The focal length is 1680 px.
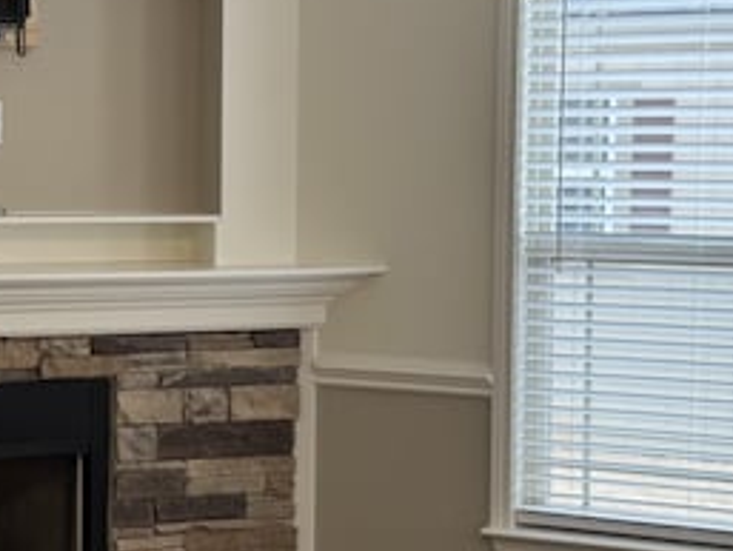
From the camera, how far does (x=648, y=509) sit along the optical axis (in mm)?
4162

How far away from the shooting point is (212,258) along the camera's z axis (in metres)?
4.32

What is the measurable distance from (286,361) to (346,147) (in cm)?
58

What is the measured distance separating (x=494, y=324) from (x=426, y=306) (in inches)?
7.5

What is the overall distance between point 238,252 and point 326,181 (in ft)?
0.99

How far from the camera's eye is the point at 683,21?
405cm

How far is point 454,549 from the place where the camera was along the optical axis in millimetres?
4332

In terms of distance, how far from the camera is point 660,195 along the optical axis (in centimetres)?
411

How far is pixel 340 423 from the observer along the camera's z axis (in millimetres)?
4420

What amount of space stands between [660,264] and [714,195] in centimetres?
21

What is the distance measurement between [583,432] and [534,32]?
99 centimetres

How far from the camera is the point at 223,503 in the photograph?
14.3 feet

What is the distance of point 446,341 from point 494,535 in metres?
0.50

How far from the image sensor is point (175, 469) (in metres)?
4.28

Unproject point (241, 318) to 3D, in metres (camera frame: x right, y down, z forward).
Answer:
(-0.32, 0.11, 4.29)

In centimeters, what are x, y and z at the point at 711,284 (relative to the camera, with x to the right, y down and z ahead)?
(82, 2, 407)

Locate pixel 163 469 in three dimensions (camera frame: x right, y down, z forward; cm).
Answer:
(-52, 50, 427)

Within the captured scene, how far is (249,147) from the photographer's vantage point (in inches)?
172
